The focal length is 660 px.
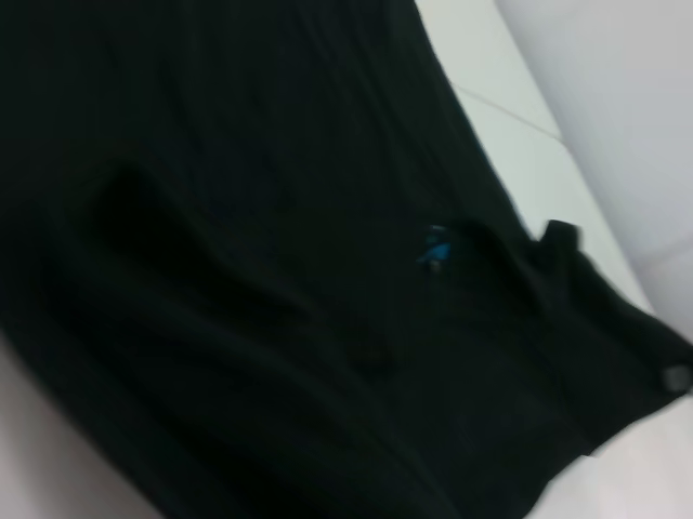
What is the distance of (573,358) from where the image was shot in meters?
0.492

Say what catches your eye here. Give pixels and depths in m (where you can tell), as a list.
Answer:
- label (433, 249): 0.428 m
- shirt (272, 271)

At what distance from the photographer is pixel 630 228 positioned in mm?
865

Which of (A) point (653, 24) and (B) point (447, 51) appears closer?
(B) point (447, 51)

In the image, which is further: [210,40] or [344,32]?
[344,32]

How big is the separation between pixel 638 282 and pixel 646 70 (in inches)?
10.76

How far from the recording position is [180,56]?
318 millimetres

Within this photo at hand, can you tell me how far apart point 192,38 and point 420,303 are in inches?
7.50

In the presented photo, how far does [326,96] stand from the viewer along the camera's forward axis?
416 mm

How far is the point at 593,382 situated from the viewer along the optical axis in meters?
0.490

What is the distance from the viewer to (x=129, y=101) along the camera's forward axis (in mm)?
281

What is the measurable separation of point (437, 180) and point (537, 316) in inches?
4.93

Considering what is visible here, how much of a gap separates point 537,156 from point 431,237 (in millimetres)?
385

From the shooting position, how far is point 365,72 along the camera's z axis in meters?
0.478

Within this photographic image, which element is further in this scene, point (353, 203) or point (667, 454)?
point (667, 454)

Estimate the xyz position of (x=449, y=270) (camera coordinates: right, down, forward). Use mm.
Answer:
(73, 5, 432)

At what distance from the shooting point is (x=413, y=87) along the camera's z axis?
537 millimetres

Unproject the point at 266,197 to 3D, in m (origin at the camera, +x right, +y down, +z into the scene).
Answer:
(-0.036, -0.033, 0.328)
